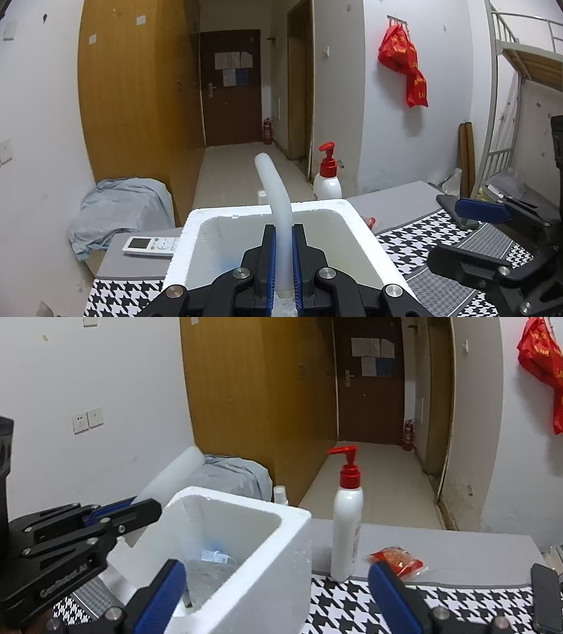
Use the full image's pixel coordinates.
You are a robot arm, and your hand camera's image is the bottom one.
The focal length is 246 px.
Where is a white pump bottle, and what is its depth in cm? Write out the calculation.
Location: (346, 526)
Endpoints: (332, 514), (362, 513)
Apparent size = sqrt((362 - 332)**2 + (514 - 513)**2) = 30 px
Physical size ~ 3.9 cm
Depth = focal length * physical size / apparent size = 246 * 3.9 / 30 = 32.0 cm
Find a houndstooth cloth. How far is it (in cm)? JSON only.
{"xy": [356, 623], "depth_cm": 28.1}
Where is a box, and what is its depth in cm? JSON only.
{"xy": [260, 607], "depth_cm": 17.1}
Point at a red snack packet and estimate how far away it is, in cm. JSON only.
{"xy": [396, 560], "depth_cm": 34.3}
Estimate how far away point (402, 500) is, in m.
2.018
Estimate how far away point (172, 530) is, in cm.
28.0
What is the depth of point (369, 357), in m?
3.035
